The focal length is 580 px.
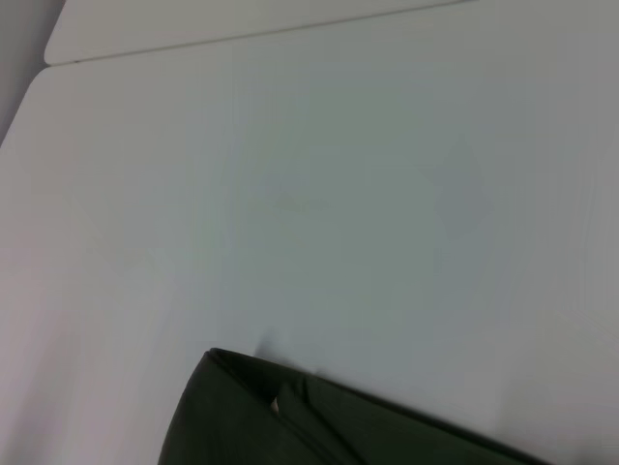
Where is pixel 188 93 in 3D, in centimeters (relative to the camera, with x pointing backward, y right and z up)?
(-50.8, -11.0, 12.1)

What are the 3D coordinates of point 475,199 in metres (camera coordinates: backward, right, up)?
(-0.310, 0.084, 0.018)

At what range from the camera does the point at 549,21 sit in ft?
1.066

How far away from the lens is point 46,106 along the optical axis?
2.146 ft

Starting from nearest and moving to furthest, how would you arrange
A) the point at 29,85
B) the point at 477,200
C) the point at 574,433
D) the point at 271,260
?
the point at 574,433, the point at 477,200, the point at 271,260, the point at 29,85

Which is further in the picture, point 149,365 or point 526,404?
point 149,365

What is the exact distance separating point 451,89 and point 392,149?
48 mm

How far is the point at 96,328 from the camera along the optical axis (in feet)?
1.513

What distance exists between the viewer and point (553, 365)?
0.847 feet

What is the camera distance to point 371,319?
1.047ft

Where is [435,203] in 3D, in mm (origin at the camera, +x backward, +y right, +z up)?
(-323, 66, 16)

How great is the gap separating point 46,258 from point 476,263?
406 mm

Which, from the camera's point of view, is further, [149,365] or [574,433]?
[149,365]

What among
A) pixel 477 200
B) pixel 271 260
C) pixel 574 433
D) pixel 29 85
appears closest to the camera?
pixel 574 433

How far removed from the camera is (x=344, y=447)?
0.293 meters

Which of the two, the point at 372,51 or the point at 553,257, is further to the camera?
the point at 372,51

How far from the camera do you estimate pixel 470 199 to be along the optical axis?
31.2 centimetres

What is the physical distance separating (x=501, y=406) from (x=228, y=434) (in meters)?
0.152

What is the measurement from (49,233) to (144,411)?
0.235m

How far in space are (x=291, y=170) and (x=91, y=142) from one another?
266 millimetres

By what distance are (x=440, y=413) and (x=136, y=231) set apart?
29.9 cm

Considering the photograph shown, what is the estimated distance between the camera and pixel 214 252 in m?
0.418

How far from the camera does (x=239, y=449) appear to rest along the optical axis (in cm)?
32.4
